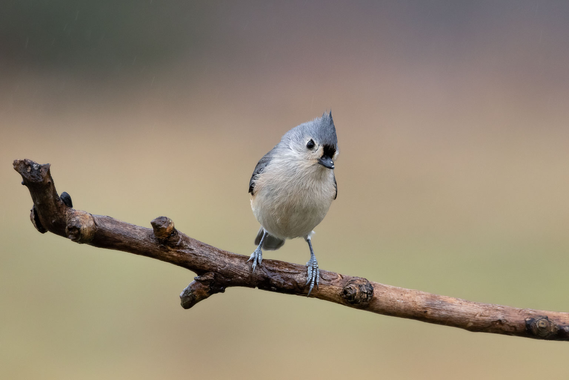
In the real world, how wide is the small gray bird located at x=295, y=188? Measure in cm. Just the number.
5.5

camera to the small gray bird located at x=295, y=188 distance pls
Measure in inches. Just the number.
15.4

